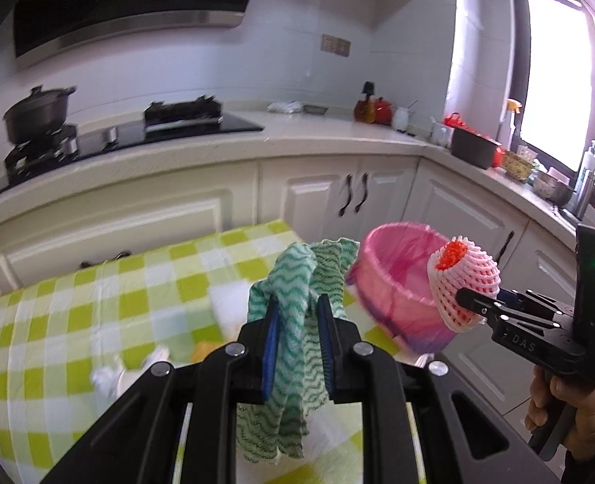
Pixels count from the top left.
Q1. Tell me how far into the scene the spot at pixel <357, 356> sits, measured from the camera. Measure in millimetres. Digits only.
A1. 73

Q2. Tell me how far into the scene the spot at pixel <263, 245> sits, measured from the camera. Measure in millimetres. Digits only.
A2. 501

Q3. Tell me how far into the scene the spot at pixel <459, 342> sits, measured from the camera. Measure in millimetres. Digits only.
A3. 754

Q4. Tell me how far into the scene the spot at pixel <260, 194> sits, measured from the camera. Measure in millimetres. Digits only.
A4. 543

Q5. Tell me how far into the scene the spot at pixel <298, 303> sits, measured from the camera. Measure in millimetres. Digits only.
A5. 114

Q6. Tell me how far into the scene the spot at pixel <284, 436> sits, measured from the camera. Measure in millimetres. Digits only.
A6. 94

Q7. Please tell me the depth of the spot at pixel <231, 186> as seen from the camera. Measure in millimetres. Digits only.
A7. 492

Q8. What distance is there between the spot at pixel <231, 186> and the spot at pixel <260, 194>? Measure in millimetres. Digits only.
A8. 75

